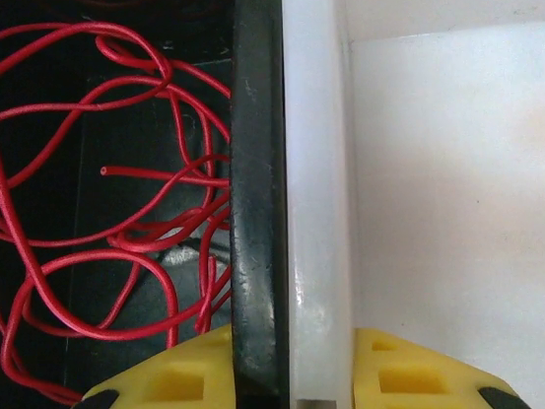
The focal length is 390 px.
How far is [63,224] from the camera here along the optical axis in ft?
0.625

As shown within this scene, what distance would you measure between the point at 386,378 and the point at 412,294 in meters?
0.070

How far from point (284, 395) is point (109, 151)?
0.546 feet

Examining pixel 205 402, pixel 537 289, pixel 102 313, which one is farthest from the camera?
pixel 102 313

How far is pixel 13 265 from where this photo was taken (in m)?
0.179

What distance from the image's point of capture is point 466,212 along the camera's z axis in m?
0.129

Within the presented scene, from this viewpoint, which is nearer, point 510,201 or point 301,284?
point 301,284

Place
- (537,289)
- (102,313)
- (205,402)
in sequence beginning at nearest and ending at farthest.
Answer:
1. (205,402)
2. (537,289)
3. (102,313)

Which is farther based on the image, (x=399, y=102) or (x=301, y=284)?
(x=399, y=102)

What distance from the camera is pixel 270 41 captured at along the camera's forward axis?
0.070 meters

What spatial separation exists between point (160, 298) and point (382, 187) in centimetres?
11.5

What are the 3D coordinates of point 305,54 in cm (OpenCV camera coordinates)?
(0.6, -2.7, 6.9)

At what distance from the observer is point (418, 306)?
13.0 cm

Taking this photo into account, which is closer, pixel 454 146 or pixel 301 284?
pixel 301 284

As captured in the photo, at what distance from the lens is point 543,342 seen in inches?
4.70

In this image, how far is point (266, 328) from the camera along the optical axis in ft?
0.211

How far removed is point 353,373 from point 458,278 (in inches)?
3.07

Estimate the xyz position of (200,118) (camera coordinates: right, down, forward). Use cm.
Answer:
(-3.3, -4.0, 18.0)

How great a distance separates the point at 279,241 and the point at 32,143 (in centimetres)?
16.6

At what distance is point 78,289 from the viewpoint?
195mm

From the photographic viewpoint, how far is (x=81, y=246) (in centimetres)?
19.1

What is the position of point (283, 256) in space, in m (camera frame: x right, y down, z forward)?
(0.002, 0.009, 0.065)

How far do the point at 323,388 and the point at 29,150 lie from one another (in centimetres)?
17.8
